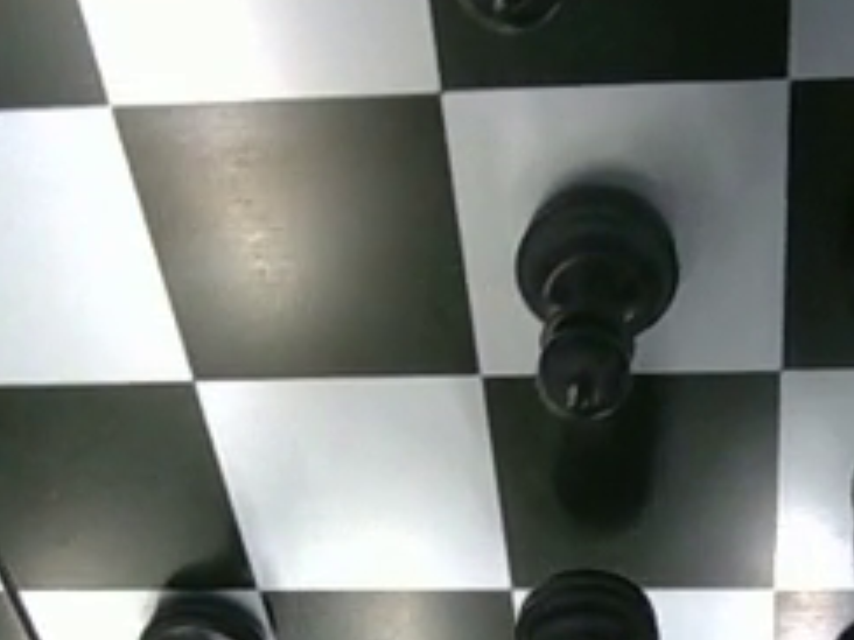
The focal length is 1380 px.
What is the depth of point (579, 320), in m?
0.122
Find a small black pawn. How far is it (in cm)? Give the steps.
Pixel: (596, 260)
Edge pixels: (526, 302), (670, 302)
Span in pixels = 670 - 526 = 144 px
Actual span ≈ 1.4 cm
Depth = focal length * actual span / span in pixels = 1380 * 1.4 / 144 = 13.4 cm
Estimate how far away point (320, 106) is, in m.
0.127
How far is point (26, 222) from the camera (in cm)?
13.8
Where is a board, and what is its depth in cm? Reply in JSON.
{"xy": [54, 173], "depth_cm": 13.4}
